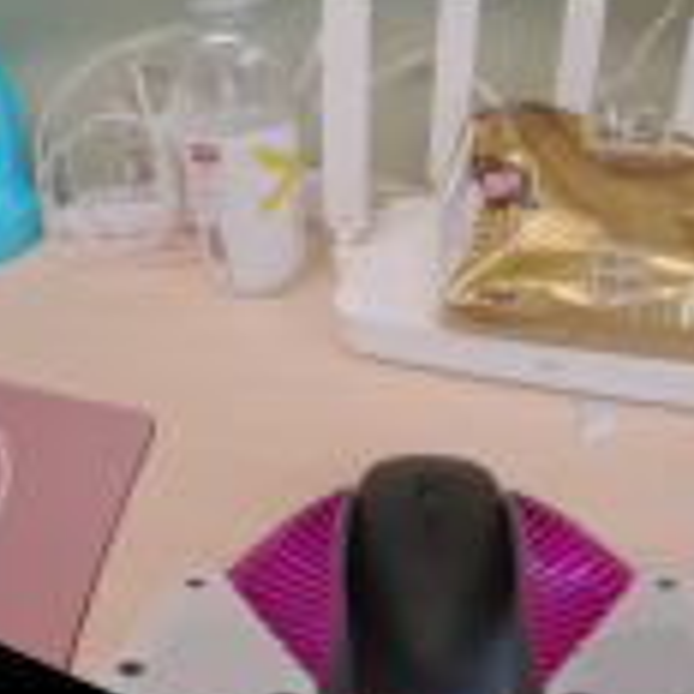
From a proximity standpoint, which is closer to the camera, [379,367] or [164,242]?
[379,367]

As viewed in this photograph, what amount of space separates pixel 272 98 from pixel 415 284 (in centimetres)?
12.3

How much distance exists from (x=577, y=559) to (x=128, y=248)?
368 mm

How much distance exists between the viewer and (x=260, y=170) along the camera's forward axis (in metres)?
0.261

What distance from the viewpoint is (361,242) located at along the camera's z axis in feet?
0.974

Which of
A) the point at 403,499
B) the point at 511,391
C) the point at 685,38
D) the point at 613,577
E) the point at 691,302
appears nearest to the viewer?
the point at 613,577

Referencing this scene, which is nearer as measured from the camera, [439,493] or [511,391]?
[439,493]

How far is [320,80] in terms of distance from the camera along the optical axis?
0.313 m

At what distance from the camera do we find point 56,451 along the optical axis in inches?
9.27

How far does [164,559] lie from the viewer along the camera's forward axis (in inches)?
7.72

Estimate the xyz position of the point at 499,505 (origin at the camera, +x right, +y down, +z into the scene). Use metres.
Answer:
(0.042, 0.046, 0.142)

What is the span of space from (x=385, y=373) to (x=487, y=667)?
0.172m

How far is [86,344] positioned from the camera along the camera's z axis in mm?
297

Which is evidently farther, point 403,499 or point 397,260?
point 397,260

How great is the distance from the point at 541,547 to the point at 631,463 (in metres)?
0.128

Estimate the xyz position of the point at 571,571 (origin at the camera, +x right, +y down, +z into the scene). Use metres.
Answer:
(0.049, 0.052, 0.104)

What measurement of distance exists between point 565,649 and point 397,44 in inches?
14.64

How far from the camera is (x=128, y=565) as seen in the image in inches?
7.59

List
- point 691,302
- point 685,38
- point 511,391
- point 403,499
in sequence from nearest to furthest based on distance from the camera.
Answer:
point 403,499
point 691,302
point 511,391
point 685,38

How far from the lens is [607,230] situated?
20.7cm

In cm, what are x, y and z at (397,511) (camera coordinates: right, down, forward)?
(1.3, 4.5, 13.9)

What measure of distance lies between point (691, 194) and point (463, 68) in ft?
0.527

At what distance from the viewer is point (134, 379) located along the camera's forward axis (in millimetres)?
274
